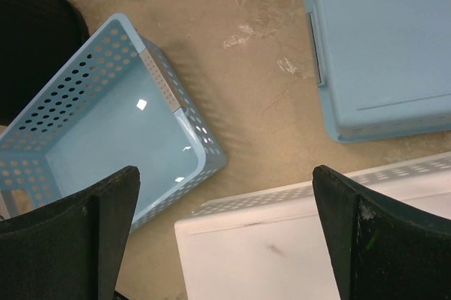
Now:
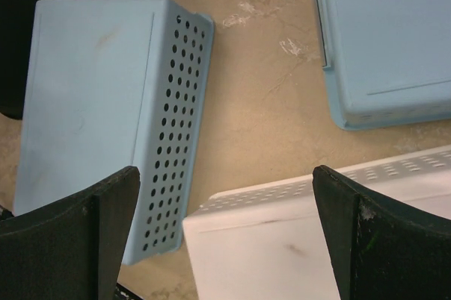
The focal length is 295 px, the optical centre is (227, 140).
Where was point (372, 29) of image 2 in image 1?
[361, 51]
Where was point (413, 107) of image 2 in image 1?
[399, 120]
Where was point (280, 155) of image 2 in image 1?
[279, 167]
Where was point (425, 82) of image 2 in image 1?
[409, 98]
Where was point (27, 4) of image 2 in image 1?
[39, 24]
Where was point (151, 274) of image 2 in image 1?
[153, 284]
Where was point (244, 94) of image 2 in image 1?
[244, 109]
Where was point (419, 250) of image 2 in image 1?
on the gripper
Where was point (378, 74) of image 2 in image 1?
[367, 91]
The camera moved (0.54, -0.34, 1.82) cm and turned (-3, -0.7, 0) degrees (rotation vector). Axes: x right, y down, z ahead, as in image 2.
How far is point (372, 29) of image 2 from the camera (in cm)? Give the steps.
Match in image 1: (361, 51)
Lens distortion: small
Corrected for the turn = (361, 51) rotated by (3, 0.7, 0) degrees = (368, 33)
Shift in x = 368 - 372 = -4 px, too small to triangulate
Depth by eye ≈ 20.4 cm
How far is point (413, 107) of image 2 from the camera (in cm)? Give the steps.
Match in image 1: (399, 120)
Lens distortion: small
Corrected for the turn = (399, 120) rotated by (3, 0.7, 0) degrees = (405, 104)
Shift in x = 405 - 413 = -8 px, too small to triangulate
Depth by eye ≈ 20.1 cm
